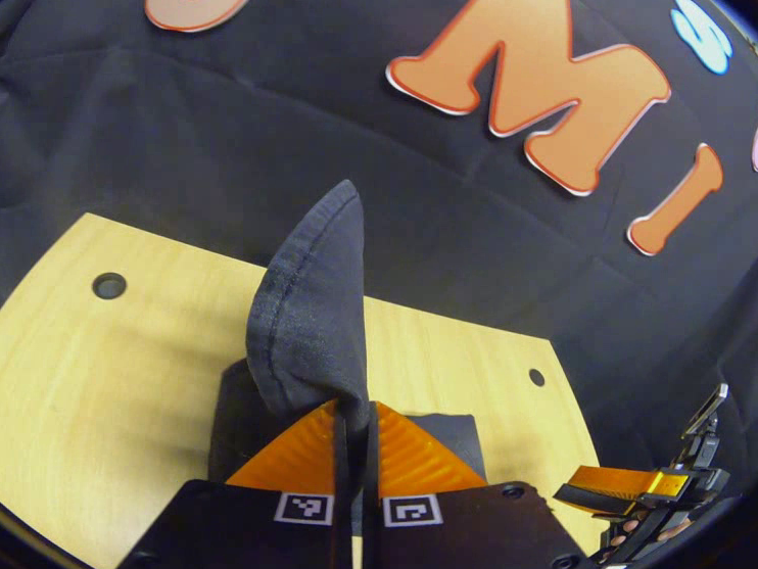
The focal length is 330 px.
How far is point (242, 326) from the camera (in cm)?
43.7
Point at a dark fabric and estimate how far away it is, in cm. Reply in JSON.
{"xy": [304, 339], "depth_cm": 13.1}
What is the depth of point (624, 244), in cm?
50.6
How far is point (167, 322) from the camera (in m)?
0.382
